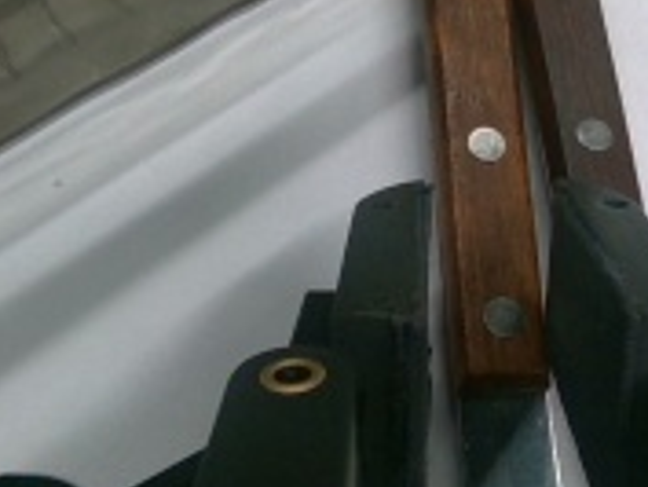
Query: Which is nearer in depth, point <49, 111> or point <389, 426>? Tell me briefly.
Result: Point <389, 426> is the nearer one.
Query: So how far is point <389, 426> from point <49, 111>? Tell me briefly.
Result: 0.08 m
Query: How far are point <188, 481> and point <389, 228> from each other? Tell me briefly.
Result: Estimated: 0.04 m.
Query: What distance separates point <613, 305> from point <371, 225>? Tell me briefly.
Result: Estimated: 0.03 m.
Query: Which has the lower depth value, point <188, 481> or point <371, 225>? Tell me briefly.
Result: The nearer one is point <188, 481>.
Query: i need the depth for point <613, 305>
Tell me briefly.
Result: Around 0.07 m.
